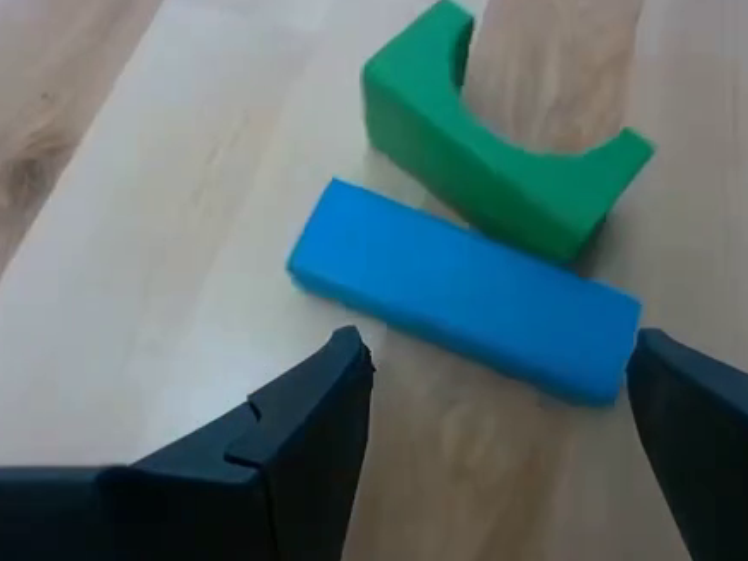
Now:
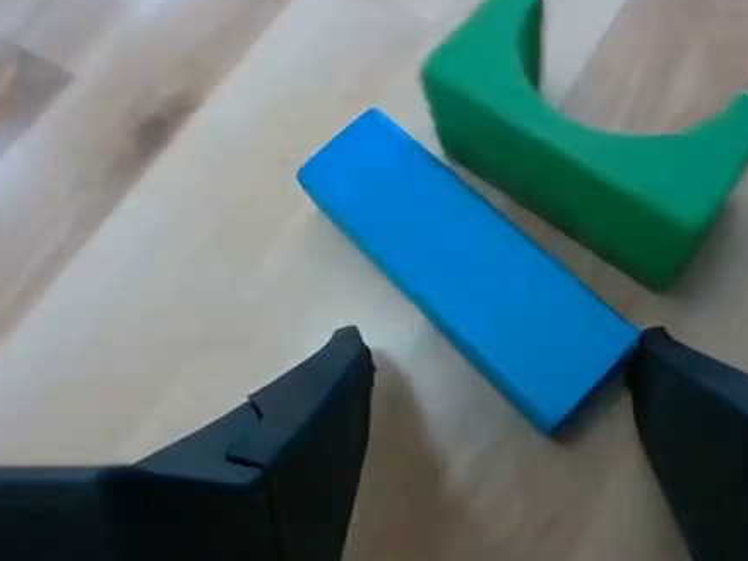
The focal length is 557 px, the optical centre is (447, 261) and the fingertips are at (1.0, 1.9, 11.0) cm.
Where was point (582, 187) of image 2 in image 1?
[500, 199]
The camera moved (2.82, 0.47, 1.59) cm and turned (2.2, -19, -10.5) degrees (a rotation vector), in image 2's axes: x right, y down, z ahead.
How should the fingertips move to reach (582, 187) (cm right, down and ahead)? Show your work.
Same point in image 1: (500, 199)
Lens distortion: small
Without the rotation = (500, 199) rotated by (-2.2, 19, 10.5) degrees = (708, 245)
Shift in x = 708 - 582 = 126 px
Pixels from centre = 708 - 447 = 261 px
Depth = (focal length × move right - pixels from centre × move ahead) / shift = (557 × 2.82 - 261 × 1.59) / 126 = (1570.74 - 414.99) / 126 = 1155.75 / 126 = 9.2 cm
Right of the camera = (x - centre x) × depth / focal length = (582 - 447) × 9.2 / 557 = 2.2 cm
Down from the camera = (y - centre y) × depth / focal length = (187 - 261) × 9.2 / 557 = -1.2 cm
Offset = (right, down, depth) - fingertips = (2.2, -1.2, 9.2) - (1.0, 1.9, 11.0) = (1.2, -3.1, -1.8) cm
Between the fingers? no
